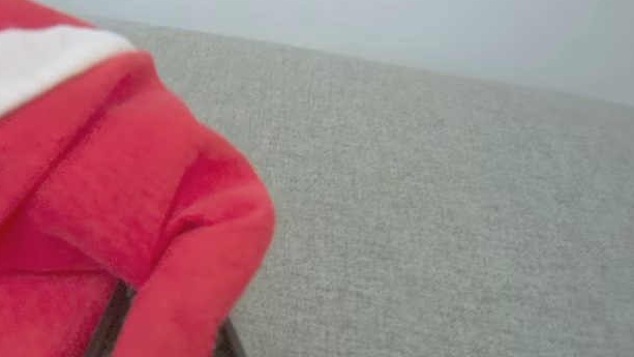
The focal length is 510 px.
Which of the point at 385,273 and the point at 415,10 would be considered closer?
the point at 385,273

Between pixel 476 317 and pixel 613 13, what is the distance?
357mm

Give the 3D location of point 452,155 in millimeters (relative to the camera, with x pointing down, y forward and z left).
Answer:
(-9, 251, -58)

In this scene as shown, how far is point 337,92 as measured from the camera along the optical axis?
0.889 feet

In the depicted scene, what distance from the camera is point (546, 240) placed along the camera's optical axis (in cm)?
22.2

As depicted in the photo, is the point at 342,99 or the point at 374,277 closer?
the point at 374,277

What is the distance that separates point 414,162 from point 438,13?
245mm

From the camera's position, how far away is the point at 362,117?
259mm

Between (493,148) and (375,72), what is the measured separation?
0.240 feet

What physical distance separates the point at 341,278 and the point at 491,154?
4.50 inches

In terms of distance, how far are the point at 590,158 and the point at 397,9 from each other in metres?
0.216

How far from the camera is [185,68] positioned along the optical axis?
25.8 cm

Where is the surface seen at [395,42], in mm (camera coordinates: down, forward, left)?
(-106, 462, -59)

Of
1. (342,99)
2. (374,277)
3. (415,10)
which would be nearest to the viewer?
(374,277)

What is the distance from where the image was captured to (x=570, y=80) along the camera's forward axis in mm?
490

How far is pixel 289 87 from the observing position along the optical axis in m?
0.266

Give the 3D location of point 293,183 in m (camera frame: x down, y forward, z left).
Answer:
(0.002, 0.209, 0.010)

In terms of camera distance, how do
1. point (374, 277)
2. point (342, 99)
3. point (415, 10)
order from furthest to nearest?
point (415, 10) → point (342, 99) → point (374, 277)

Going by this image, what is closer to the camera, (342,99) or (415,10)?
(342,99)

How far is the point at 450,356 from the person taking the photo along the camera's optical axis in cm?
16.7

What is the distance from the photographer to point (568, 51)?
474 millimetres

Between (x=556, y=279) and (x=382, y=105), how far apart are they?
0.113m

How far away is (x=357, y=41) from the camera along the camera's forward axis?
45.9 cm
